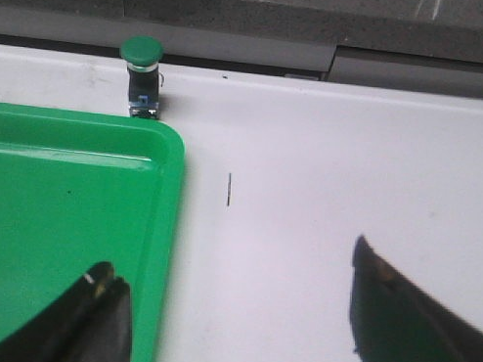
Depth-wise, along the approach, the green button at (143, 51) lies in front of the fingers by 35 centimeters.
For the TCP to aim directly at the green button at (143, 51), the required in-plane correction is 8 centimeters to the left and 1 centimeter up.
